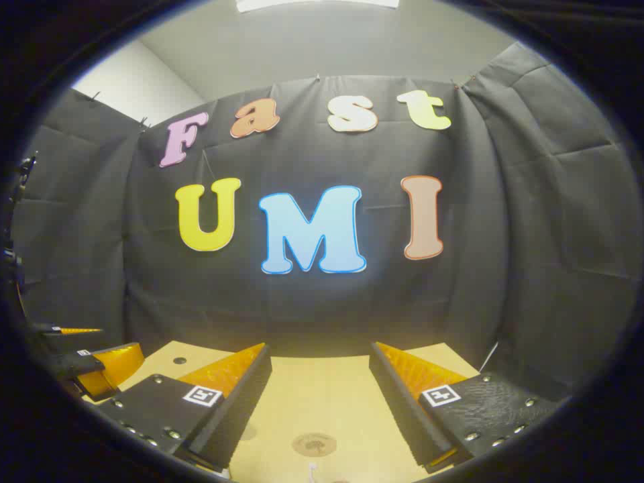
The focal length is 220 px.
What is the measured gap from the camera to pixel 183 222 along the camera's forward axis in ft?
2.533

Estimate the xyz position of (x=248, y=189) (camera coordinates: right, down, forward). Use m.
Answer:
(-0.259, -0.216, 0.743)

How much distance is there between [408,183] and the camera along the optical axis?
0.668 meters

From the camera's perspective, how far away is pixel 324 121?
74.3 cm

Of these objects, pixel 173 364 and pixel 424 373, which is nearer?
pixel 424 373

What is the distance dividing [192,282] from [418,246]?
842mm

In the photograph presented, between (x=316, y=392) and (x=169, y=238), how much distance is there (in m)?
0.854

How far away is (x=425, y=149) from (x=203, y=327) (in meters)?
1.163

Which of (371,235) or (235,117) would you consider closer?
(371,235)

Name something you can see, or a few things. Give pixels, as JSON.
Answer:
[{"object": "round brown coaster", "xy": [314, 443]}]

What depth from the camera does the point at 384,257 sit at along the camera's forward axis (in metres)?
0.660

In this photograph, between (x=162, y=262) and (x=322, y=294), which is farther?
(x=162, y=262)

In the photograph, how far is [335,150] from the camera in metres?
0.718

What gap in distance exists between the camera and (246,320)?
718 mm

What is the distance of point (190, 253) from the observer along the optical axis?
761mm

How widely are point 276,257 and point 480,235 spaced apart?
0.709 meters

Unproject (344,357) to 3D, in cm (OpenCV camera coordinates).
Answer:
(8.1, 45.6, 66.9)

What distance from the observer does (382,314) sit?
0.663m
